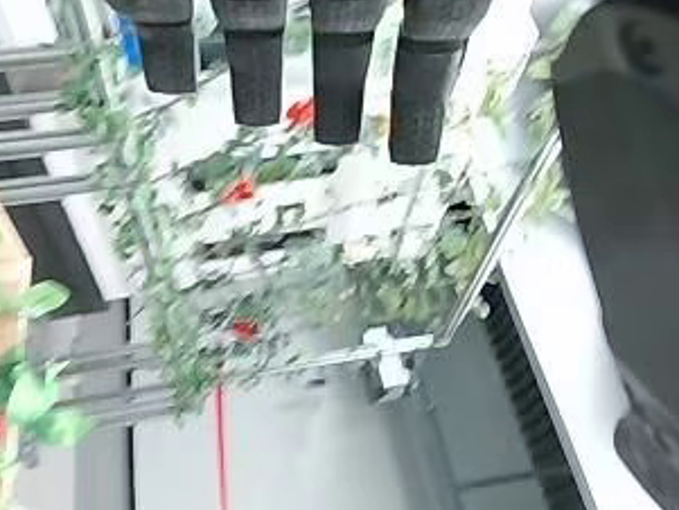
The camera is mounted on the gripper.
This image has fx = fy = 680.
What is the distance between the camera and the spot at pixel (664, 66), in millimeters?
~67 millimeters
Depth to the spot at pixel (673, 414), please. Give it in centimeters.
~9.5 centimeters
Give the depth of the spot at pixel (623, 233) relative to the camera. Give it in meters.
~0.085 meters
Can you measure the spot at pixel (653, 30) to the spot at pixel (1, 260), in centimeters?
~87.1 centimeters
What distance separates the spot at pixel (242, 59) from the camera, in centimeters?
~15.1 centimeters
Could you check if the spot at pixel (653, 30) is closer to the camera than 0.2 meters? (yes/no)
yes
